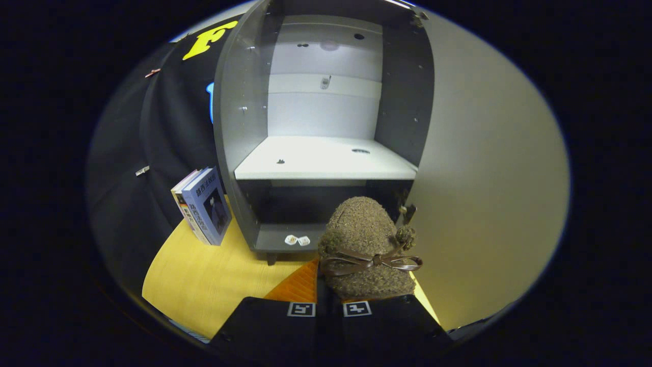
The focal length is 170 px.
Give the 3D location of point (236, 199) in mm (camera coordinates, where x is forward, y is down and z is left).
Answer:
(239, 17, 150)

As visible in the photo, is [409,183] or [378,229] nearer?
[378,229]

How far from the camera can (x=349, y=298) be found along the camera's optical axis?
82 millimetres

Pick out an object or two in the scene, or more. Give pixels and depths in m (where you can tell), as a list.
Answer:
- black cloth wall (147,168)
- shoe cabinet (326,127): 0.473 m
- dark ribbon bow (374,261): 0.109 m

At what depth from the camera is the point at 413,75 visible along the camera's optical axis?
242 millimetres

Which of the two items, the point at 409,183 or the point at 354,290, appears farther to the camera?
the point at 409,183

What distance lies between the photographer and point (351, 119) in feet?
1.532

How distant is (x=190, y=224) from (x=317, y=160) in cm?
43.0

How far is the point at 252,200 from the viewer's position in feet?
1.056

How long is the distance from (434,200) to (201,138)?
0.809 meters

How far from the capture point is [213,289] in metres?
0.276

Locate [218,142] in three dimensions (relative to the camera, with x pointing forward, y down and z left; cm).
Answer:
(18.2, -7.5, 15.2)

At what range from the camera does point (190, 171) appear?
55.7 centimetres

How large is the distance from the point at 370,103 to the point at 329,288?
52.8cm

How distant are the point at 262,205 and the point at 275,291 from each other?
33.9cm

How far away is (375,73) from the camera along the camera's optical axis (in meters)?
0.376

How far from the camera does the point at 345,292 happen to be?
0.288 feet

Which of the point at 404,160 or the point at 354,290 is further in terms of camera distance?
the point at 404,160
